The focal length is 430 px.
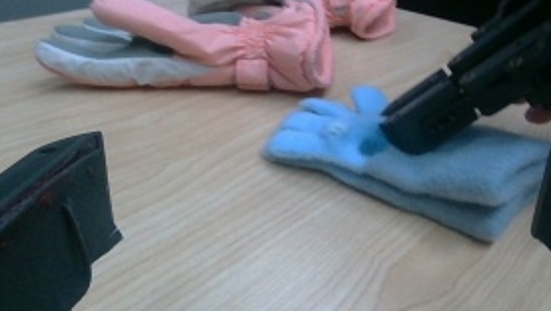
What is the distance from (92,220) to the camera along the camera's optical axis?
0.292 feet

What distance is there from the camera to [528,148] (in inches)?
7.72

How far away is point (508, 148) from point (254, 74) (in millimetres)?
161

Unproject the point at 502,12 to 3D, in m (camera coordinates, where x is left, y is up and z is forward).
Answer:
(-0.112, 0.071, 0.209)

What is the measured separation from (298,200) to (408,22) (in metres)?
0.333

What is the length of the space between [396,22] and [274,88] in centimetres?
22.1

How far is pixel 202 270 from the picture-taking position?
172mm

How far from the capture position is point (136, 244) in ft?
0.602

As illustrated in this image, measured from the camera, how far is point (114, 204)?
0.204 m

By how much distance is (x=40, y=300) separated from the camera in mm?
73

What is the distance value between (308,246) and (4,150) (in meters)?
0.179

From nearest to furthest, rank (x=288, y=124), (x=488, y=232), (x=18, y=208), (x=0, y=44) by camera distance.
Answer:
(x=18, y=208)
(x=488, y=232)
(x=288, y=124)
(x=0, y=44)

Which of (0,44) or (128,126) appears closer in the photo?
(128,126)

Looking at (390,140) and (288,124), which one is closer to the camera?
(390,140)

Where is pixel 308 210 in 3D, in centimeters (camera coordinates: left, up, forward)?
(-1.5, -2.5, 20.3)

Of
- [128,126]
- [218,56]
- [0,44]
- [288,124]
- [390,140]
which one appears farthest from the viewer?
[0,44]

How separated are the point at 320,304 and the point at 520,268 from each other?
8.4cm

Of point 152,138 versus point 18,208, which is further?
point 152,138

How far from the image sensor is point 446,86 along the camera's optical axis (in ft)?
0.632

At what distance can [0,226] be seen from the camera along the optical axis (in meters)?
0.064

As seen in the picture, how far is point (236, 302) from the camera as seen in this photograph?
0.160 m

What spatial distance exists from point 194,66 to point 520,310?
0.231 meters

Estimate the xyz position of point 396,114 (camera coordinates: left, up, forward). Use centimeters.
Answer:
(-5.9, 2.0, 20.9)
